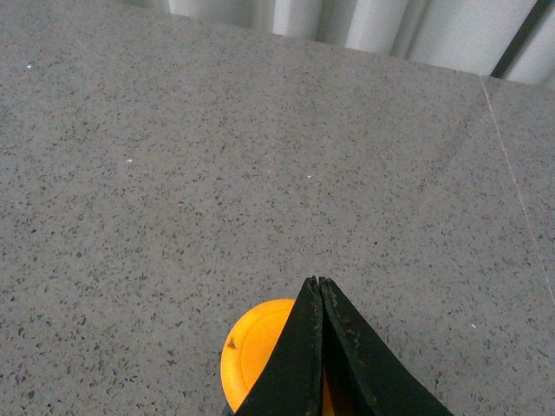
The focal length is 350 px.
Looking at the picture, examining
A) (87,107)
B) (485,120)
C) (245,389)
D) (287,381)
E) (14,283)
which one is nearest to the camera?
(287,381)

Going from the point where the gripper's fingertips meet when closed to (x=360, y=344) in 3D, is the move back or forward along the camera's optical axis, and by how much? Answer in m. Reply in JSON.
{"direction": "back", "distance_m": 0.029}

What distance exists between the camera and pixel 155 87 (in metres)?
0.276

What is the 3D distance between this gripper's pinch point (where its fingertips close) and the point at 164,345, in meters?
0.099

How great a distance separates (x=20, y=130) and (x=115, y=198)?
0.097 m

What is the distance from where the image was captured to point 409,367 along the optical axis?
170mm

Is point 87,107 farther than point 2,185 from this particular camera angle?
Yes

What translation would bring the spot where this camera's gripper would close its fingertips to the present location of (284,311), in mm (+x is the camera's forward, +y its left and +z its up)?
(0, 6, -7)

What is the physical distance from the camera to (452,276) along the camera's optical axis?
0.201 metres

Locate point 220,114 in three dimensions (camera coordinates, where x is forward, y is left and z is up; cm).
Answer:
(26.4, 4.4, 7.4)

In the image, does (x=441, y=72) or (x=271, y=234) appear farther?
(x=441, y=72)

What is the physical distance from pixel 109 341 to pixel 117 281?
0.031 m

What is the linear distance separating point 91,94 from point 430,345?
0.288 metres

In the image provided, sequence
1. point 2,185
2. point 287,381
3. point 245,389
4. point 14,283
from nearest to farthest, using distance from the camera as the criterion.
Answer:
point 287,381
point 245,389
point 14,283
point 2,185

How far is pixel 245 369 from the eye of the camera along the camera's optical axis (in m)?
0.090

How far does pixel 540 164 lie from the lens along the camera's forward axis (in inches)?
10.45

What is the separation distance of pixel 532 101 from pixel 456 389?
278 mm

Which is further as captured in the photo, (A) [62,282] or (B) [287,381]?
(A) [62,282]

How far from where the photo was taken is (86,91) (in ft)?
0.873

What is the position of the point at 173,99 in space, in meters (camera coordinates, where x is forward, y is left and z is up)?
(0.269, 0.082, 0.088)

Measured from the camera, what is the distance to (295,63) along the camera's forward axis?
1.022ft

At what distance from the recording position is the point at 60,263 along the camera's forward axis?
7.24 inches

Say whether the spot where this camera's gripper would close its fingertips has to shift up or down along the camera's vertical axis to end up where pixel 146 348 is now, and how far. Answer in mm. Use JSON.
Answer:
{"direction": "down", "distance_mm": 43}

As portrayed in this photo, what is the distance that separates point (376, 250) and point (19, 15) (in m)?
0.381

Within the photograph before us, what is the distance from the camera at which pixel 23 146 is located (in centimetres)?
22.9

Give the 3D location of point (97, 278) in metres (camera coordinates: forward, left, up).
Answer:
(0.181, 0.095, -0.035)

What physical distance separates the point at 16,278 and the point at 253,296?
0.123m
